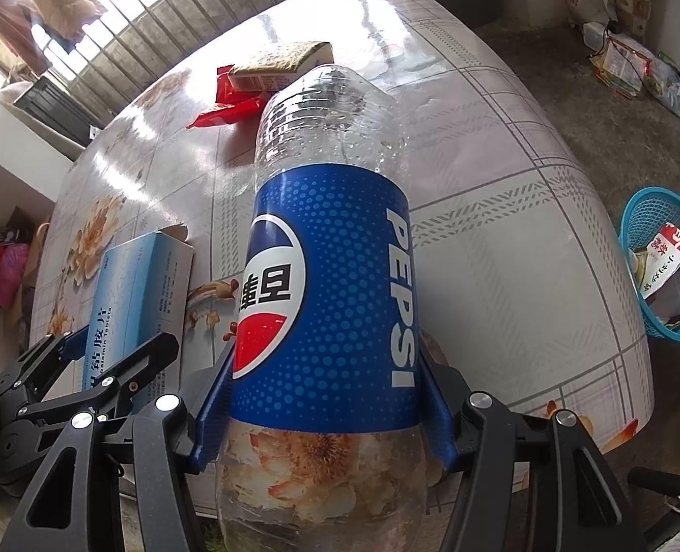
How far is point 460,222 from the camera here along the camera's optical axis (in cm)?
13.8

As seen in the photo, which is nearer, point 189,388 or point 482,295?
point 189,388

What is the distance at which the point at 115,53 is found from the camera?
1359mm

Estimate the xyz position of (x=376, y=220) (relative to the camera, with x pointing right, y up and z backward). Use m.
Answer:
(0.011, 0.017, -0.096)

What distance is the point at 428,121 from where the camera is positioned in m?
0.17

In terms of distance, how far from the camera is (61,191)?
0.43 meters

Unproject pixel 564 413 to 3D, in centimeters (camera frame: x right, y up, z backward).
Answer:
(6.6, -4.0, -6.7)

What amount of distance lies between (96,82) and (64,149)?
1.12 m

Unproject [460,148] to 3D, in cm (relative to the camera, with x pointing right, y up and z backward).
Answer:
(6.7, 6.9, -15.2)

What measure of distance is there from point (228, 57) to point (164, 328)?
347mm

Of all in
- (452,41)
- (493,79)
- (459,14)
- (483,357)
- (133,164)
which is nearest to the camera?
(483,357)

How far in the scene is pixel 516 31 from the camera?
0.78 meters

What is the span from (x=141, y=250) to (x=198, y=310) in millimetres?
54

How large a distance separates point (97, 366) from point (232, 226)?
0.13 m

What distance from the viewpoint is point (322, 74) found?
12.0 centimetres

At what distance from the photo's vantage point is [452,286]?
5.09 inches

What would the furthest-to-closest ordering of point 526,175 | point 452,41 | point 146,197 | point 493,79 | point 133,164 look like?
point 133,164 → point 146,197 → point 452,41 → point 493,79 → point 526,175

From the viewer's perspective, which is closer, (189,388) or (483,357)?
(189,388)

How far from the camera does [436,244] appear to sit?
0.14m

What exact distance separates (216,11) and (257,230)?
2371mm

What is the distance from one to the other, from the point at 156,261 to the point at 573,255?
22.4 centimetres

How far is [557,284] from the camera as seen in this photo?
11.2 centimetres

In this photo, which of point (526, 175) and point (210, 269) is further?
point (210, 269)
